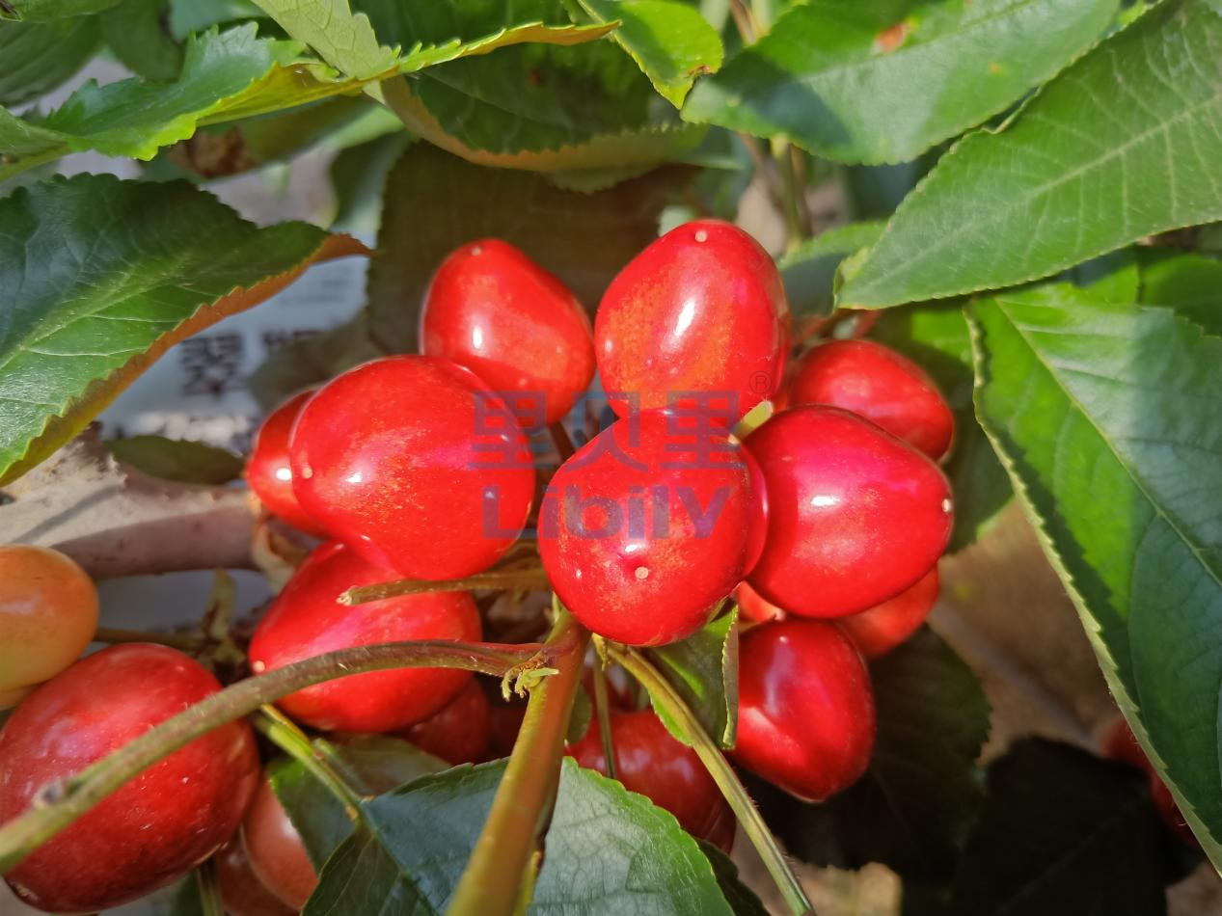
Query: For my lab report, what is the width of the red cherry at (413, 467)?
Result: approximately 2 cm
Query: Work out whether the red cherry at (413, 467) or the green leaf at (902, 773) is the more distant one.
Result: the green leaf
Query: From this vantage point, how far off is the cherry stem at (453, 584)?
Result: approximately 14 cm
